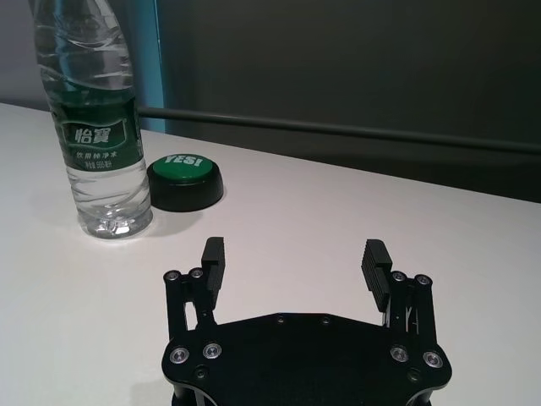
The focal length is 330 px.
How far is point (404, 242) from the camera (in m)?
0.321
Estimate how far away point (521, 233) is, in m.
0.349
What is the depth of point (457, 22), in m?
0.670
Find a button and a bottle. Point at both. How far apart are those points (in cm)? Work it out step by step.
Button: pixel (184, 181), depth ~ 33.2 cm
Bottle: pixel (97, 127), depth ~ 24.5 cm
Difference across the image ~ 5.4 cm
Depth difference = 33.2 - 24.5 = 8.7 cm
Total distance = sqrt(difference across the image**2 + depth difference**2) = sqrt(5.4**2 + 8.7**2) = 10.2 cm
